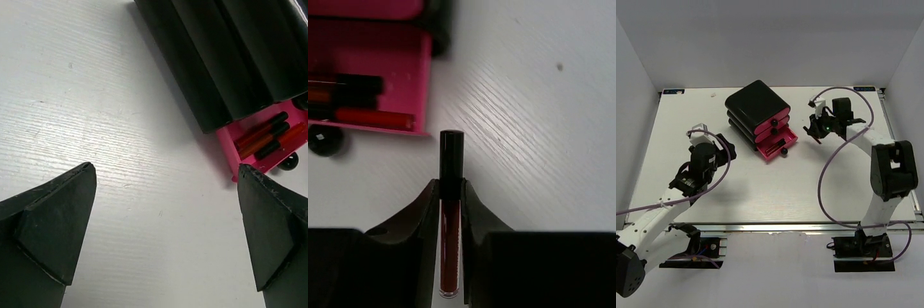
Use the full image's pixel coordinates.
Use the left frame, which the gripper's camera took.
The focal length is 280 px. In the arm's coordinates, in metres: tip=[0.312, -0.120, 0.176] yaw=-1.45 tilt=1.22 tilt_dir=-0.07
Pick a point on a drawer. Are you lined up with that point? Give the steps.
Drawer: pixel (228, 151)
Going straight down, the gripper lands at: (98, 194)
Error right in the picture ≈ 0.141 m
Error up in the picture ≈ 0.053 m
Picture right, in the arm's axes = (cos(yaw), sin(yaw)) = (cos(-1.45), sin(-1.45)) = (0.121, -0.993)
Picture up, in the arm's axes = (-sin(yaw), cos(yaw)) = (0.993, 0.121)
Move = error right × picture right + error up × picture up = 0.141 × (0.121, -0.993) + 0.053 × (0.993, 0.121) = (0.070, -0.134) m
New position = tip + move = (0.312, -0.120) + (0.070, -0.134) = (0.382, -0.254) m
Distance to move = √(0.070² + (-0.134)²) = 0.151 m
Lined up (within 0.02 m)? 0.151 ≥ 0.02, so no
